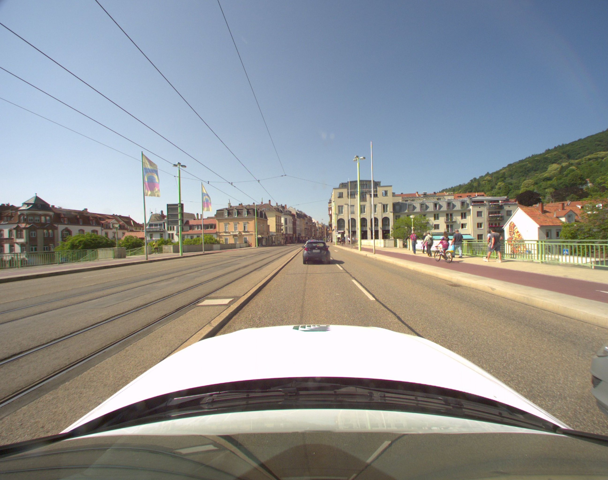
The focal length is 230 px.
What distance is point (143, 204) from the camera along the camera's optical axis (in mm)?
20950

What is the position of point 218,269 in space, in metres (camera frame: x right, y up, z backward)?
(-4.73, -1.62, -11.98)

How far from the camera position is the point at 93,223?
256ft

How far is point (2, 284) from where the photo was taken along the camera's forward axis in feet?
34.4

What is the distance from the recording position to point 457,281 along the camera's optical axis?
764 cm

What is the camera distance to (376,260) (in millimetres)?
16528

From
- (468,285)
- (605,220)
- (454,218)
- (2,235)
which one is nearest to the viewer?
(468,285)

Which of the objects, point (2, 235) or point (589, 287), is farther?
point (2, 235)

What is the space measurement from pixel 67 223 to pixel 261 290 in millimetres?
96023

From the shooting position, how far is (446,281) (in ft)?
26.3

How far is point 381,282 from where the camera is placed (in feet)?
26.4

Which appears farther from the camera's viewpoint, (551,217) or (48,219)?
(48,219)

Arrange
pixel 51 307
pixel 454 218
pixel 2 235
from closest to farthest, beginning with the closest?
pixel 51 307 < pixel 454 218 < pixel 2 235

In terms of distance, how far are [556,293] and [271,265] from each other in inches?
452

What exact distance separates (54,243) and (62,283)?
8322 centimetres

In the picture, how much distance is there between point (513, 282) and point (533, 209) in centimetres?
5407

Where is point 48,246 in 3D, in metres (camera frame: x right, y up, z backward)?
(-72.97, -2.22, -63.90)

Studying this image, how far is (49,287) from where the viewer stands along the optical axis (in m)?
8.79

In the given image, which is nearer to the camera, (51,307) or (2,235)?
(51,307)

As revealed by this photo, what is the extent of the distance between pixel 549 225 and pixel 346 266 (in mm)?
50372

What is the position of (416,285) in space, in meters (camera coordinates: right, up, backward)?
(3.51, -1.51, -7.40)

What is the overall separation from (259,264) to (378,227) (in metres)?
49.0

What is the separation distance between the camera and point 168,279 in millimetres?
9375
